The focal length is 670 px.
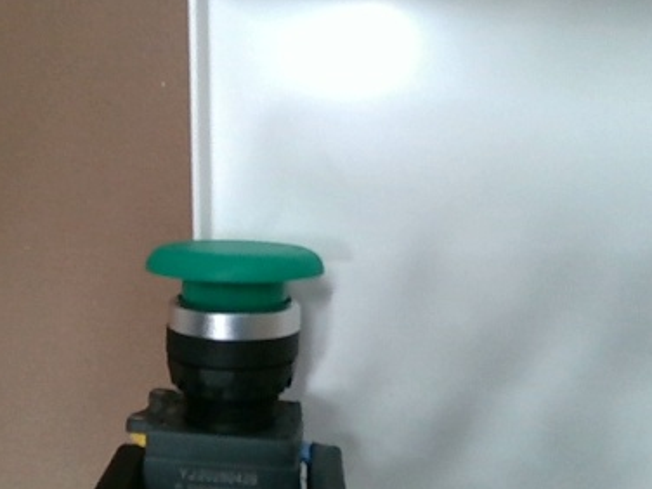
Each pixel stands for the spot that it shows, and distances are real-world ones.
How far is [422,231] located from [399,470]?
7.0 cm

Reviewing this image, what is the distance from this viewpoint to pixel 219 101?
0.582ft

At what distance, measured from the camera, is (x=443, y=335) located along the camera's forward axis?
18.3 cm

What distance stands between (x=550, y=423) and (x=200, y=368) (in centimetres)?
9.7

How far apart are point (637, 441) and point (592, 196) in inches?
2.60

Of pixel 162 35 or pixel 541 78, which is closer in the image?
pixel 541 78

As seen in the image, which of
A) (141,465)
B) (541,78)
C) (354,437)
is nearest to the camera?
(141,465)

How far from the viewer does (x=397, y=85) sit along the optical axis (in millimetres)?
171

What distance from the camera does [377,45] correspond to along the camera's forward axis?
170 millimetres

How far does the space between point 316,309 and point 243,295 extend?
0.037m

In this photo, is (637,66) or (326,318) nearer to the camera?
(637,66)

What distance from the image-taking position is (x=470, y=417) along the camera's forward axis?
18.6 centimetres

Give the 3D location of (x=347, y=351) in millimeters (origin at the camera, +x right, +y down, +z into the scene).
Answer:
(6, 30, 187)

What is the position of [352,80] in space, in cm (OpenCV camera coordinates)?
(0.7, -4.2, 17.2)

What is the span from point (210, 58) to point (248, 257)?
6.0 centimetres

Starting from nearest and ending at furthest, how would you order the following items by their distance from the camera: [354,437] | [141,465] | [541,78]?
1. [141,465]
2. [541,78]
3. [354,437]

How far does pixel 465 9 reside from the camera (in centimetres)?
16.7

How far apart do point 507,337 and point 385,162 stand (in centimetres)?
5.6

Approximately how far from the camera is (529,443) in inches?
7.31

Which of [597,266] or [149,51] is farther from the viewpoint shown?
[149,51]

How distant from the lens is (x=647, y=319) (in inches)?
6.88

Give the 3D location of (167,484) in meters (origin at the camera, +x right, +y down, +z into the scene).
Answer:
(-0.034, 0.051, 0.140)

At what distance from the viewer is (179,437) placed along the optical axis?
0.461 feet
